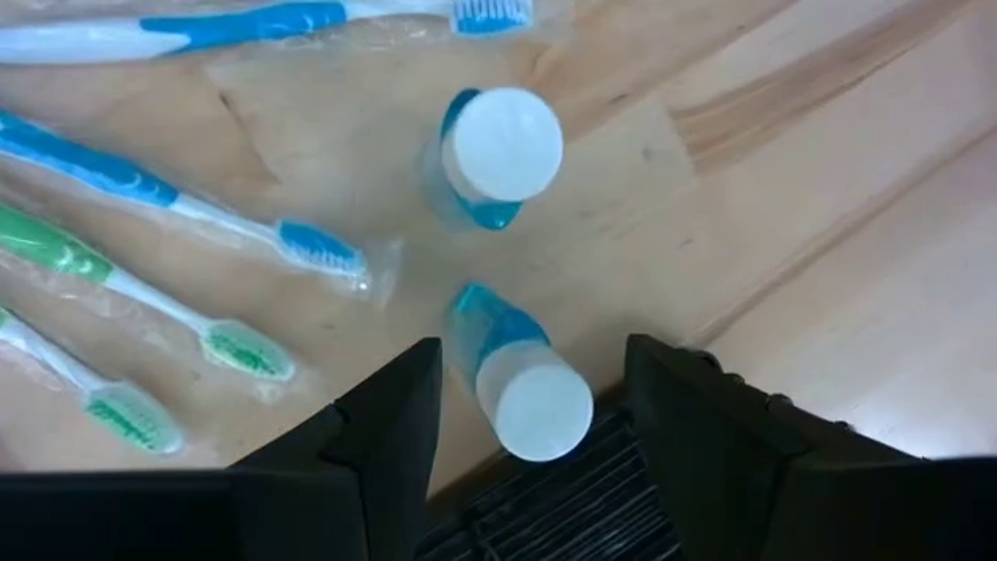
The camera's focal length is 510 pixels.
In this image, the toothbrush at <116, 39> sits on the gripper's left.
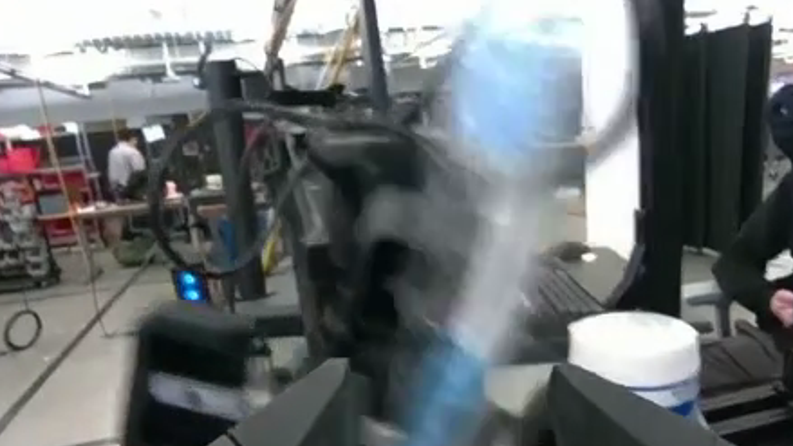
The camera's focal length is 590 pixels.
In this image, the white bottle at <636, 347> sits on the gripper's right.
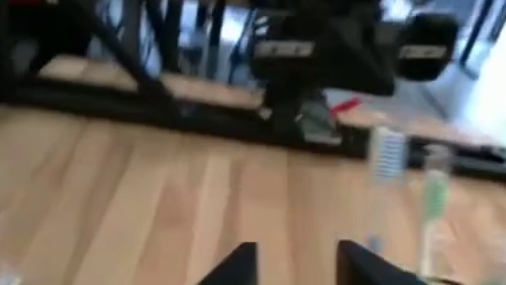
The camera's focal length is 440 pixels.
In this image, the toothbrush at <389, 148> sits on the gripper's right.
